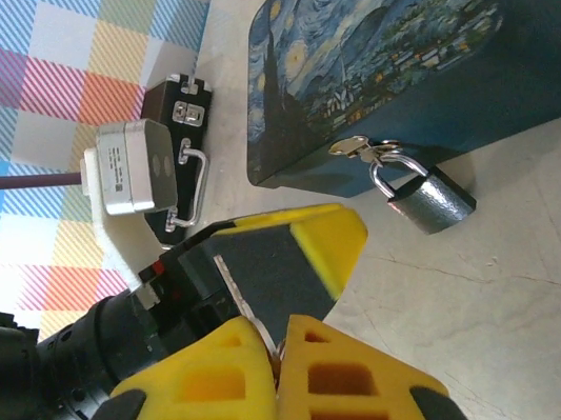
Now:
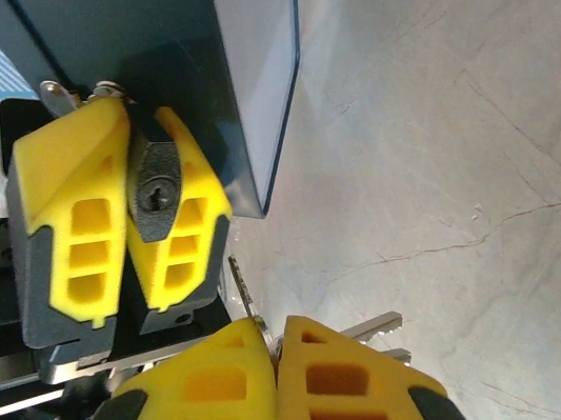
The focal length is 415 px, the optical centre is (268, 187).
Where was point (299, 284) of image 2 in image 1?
hidden
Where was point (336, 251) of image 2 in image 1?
hidden
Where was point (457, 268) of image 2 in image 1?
[458, 292]
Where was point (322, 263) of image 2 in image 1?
hidden
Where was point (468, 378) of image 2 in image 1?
[434, 366]
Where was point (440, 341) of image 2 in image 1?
[421, 335]
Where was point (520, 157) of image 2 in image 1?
[545, 241]
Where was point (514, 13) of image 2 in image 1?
out of view
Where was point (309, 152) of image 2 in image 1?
hidden
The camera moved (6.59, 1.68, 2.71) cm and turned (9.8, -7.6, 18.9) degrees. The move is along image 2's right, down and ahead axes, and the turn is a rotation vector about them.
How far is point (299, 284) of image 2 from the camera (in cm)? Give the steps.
Match in image 1: hidden, so can't triangulate
Depth by eye ≈ 29.5 cm
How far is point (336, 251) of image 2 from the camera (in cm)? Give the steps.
Match in image 1: hidden, so can't triangulate
Depth by eye ≈ 24.0 cm
